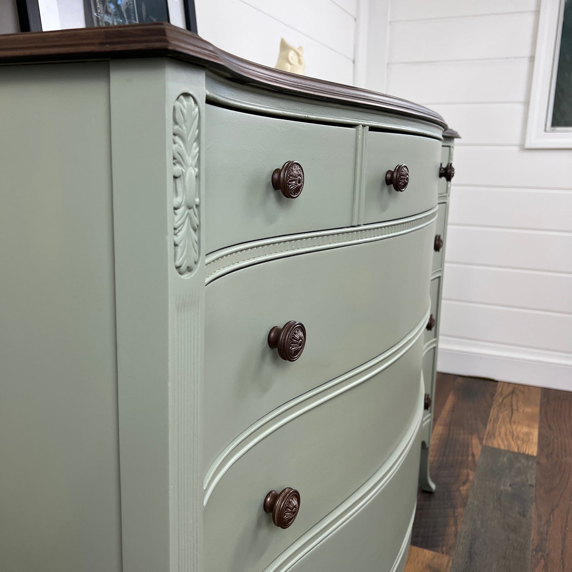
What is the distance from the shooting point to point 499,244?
2559 millimetres

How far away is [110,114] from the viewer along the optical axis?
1.43ft

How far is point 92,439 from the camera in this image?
1.69 ft

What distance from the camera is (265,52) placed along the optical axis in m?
1.70

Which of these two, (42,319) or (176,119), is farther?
(42,319)

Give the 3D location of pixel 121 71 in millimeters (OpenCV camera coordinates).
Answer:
(-126, -164, 422)

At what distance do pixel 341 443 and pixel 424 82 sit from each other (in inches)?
84.3

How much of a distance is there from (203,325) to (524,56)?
2403 millimetres

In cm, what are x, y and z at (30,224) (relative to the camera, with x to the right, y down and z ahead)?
(-23, -6, 50)

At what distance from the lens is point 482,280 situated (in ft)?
8.55

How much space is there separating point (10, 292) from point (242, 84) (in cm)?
30

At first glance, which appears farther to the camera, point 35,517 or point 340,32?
point 340,32

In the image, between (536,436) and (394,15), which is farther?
(394,15)

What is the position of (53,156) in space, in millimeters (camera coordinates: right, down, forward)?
(-199, -110, 473)

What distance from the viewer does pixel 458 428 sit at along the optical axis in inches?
84.7

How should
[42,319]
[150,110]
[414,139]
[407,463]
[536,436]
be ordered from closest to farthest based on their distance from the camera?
1. [150,110]
2. [42,319]
3. [414,139]
4. [407,463]
5. [536,436]

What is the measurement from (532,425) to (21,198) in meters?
2.17

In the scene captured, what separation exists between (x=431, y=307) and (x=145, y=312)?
1.32m

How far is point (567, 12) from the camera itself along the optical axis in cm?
233

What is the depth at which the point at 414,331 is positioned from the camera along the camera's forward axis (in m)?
1.13

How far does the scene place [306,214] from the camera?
0.68 meters

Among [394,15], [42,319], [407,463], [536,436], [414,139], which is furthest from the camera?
[394,15]

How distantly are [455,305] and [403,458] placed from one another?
5.42 feet
